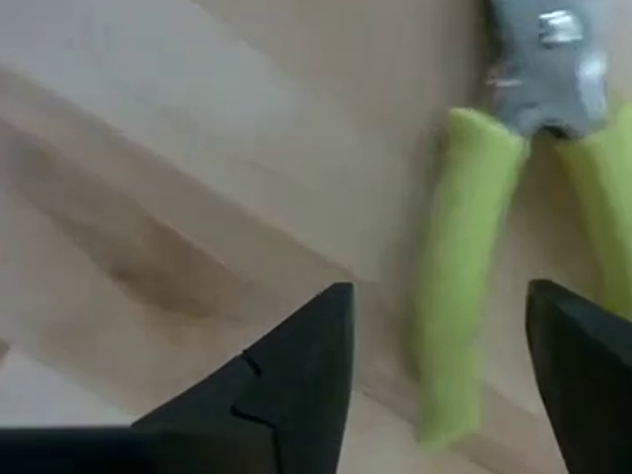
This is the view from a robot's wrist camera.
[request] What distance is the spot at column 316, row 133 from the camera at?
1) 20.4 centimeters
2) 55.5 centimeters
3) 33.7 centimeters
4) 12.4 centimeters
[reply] 4
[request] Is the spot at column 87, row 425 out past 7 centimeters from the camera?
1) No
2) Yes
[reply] 2
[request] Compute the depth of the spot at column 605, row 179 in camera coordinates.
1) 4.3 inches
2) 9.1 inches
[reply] 1
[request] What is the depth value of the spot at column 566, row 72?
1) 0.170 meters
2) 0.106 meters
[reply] 2
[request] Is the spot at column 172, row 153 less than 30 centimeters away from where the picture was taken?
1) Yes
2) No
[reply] 1
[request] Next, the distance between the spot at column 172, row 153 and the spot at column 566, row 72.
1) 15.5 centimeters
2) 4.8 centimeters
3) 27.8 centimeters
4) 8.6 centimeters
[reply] 4
